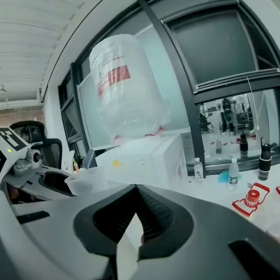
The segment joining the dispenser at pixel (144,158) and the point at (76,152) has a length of 2.443 m.
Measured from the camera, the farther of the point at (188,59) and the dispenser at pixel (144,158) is the point at (188,59).
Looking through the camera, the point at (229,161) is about 0.706 m away.
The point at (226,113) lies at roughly 0.652 m from the camera.
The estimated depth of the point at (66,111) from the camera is 1.969 m.
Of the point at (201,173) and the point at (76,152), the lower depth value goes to the point at (201,173).
